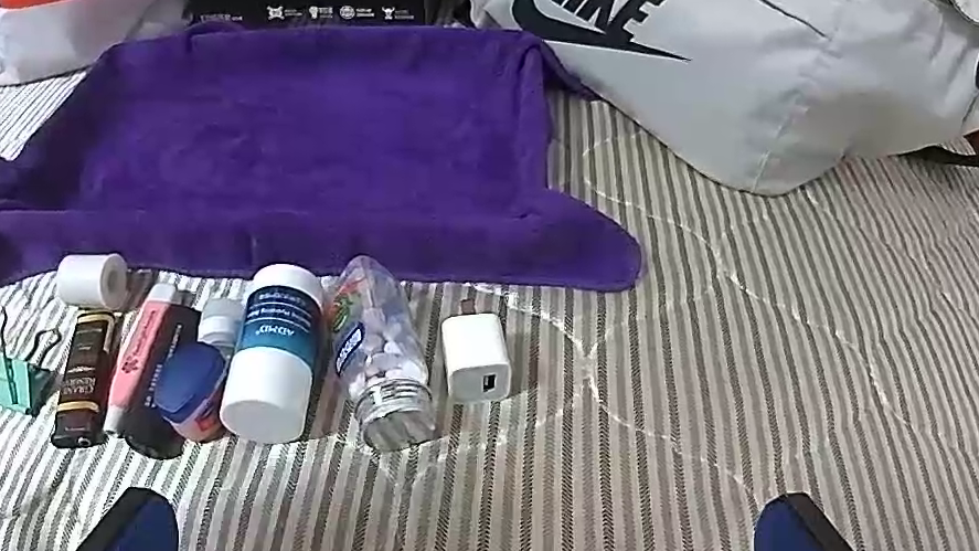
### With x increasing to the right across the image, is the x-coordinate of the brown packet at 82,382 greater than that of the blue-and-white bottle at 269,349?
no

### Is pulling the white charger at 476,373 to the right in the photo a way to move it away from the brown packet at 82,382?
yes

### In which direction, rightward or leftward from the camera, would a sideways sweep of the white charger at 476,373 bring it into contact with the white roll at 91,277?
leftward

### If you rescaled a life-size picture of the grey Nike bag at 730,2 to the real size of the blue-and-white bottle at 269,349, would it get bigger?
no

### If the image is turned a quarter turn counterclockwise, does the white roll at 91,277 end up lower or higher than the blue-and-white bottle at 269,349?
lower

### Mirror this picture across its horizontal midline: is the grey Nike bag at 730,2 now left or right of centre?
right

